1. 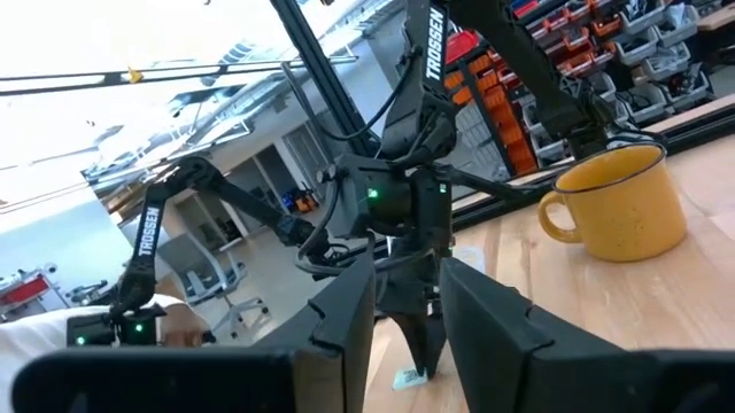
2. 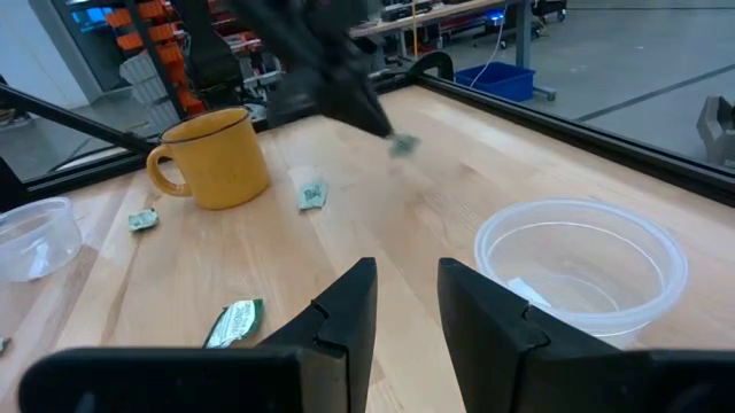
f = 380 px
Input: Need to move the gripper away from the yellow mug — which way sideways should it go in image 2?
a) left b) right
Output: b
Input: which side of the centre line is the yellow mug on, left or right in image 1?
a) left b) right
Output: b
